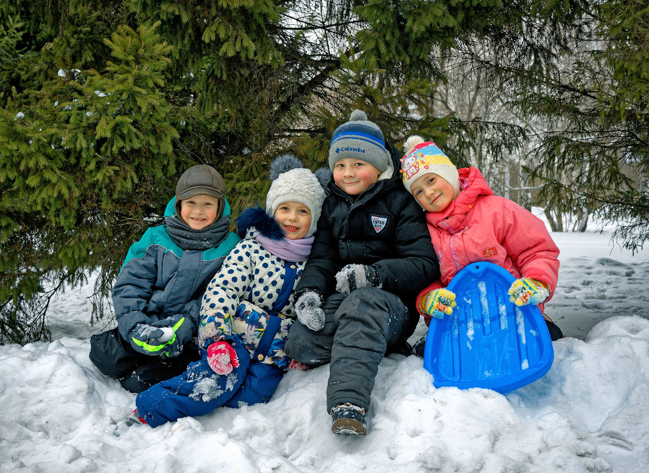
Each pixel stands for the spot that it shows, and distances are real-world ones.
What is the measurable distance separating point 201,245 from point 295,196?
746 millimetres

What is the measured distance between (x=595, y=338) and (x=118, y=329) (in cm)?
309

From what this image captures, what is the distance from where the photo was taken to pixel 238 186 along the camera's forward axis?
381cm

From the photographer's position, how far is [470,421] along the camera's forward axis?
206cm

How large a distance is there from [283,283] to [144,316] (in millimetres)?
896

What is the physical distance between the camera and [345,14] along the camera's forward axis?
4766 millimetres

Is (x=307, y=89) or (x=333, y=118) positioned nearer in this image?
(x=333, y=118)

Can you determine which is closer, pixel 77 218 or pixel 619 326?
pixel 619 326

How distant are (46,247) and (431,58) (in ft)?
12.7

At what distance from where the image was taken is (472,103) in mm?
15844

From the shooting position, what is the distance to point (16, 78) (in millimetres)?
4273

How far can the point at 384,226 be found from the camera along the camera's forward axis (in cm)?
289

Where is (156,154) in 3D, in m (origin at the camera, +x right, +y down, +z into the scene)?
(-1.43, -0.70, 3.69)

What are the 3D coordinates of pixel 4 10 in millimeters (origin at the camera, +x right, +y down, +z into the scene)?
(-3258, -2302, 4426)

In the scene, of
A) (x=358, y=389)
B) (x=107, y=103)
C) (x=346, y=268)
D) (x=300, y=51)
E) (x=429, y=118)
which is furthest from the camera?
(x=300, y=51)

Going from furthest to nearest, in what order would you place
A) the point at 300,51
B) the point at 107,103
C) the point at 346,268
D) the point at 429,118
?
the point at 300,51 > the point at 429,118 > the point at 107,103 > the point at 346,268

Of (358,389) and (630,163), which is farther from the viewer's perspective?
(630,163)

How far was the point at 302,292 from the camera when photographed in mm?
2723

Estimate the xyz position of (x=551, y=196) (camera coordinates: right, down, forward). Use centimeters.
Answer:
(278, -48, 533)

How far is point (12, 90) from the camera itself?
11.5 feet

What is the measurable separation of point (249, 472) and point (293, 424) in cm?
51

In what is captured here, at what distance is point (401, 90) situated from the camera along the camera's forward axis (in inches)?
139

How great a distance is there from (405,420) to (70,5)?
4.55m
